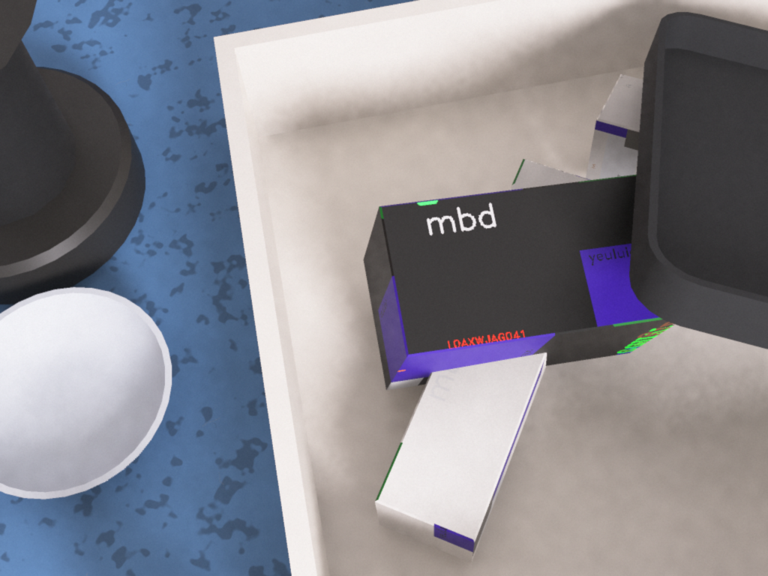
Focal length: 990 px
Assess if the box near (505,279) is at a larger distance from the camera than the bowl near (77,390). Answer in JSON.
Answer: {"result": false}
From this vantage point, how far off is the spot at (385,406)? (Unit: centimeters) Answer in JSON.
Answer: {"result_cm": 46.3}
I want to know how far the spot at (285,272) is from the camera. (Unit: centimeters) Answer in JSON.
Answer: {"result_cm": 49.8}
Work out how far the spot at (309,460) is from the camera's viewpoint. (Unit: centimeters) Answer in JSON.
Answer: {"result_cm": 44.0}
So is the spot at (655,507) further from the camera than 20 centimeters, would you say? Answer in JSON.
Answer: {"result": true}
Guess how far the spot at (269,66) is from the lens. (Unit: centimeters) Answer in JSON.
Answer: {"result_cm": 48.8}
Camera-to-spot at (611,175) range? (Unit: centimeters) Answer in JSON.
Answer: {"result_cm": 48.8}
